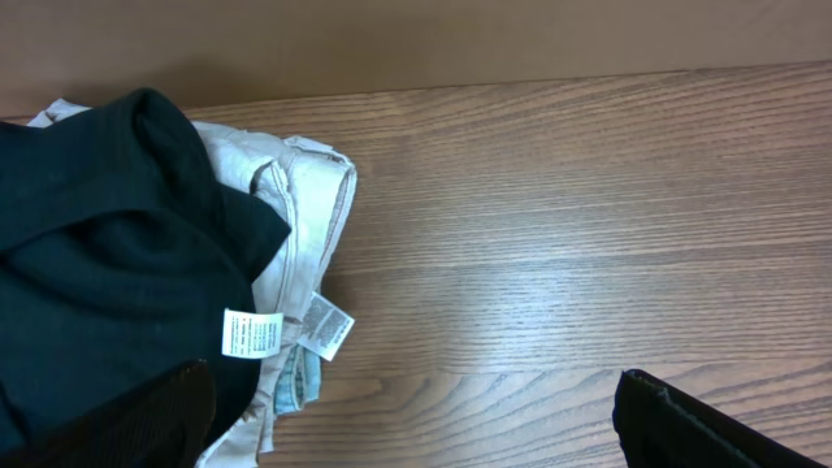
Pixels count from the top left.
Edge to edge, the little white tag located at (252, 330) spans 3.0 cm.
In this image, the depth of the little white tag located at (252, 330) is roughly 23.6 cm.
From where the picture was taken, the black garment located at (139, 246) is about 22.3 cm away.
